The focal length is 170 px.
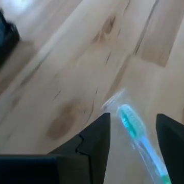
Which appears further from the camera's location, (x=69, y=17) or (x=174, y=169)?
(x=69, y=17)

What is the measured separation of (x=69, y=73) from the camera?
0.578 feet

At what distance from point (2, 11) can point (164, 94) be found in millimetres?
217

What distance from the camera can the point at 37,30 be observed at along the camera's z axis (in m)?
0.205

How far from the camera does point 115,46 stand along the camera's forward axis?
190 mm

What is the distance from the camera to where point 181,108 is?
0.152m

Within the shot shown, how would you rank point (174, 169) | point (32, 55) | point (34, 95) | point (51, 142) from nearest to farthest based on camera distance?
1. point (174, 169)
2. point (51, 142)
3. point (34, 95)
4. point (32, 55)

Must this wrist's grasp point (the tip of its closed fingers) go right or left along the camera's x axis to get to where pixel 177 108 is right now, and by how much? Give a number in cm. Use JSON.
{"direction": "right", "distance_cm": 5.7}

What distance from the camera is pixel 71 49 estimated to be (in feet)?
0.623

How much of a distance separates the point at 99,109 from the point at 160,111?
0.192 feet

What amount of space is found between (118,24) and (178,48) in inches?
3.14

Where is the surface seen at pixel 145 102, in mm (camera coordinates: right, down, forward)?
(52, 10, 157)

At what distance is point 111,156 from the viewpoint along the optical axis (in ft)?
0.451

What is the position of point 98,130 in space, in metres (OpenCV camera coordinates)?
(0.003, 0.018, 0.078)

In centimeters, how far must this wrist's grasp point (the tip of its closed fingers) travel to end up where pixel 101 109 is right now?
5.3

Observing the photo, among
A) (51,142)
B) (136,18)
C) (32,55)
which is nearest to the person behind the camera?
(51,142)

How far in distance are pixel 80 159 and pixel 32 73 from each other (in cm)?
14.3

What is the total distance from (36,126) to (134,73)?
10.8 centimetres

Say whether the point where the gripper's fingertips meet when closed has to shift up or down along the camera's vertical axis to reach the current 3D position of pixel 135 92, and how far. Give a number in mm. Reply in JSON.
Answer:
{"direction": "up", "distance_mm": 20}

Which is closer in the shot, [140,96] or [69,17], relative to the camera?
[140,96]

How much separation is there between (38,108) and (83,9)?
0.142 meters

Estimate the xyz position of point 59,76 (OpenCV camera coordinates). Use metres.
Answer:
(-0.032, -0.016, 0.175)

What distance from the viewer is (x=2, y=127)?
0.507ft

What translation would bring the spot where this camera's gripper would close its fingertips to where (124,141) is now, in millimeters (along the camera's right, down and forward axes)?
(1, 23, 36)

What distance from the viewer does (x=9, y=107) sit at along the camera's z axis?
163 millimetres

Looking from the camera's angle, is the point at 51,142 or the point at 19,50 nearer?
the point at 51,142

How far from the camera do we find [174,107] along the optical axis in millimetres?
153
